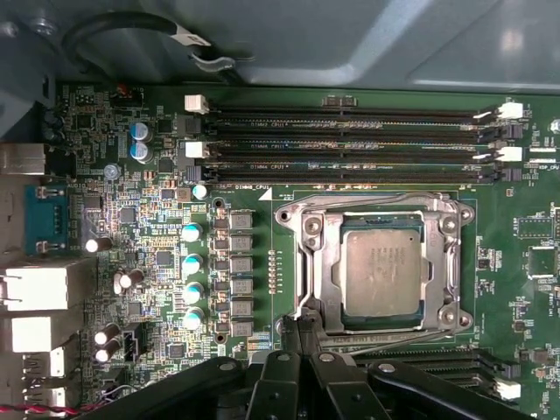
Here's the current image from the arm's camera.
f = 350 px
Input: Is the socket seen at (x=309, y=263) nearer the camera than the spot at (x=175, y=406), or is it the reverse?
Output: The spot at (x=175, y=406) is in front.
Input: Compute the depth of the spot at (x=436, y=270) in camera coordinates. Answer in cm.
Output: It's 17.5 centimetres away.
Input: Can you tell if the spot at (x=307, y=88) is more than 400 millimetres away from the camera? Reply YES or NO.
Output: NO
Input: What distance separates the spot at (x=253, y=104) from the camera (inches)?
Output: Roughly 6.7 inches from the viewpoint.
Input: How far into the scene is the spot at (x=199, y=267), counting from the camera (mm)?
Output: 164 millimetres.
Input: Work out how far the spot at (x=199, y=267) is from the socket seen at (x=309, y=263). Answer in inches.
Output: 2.1 inches or so.
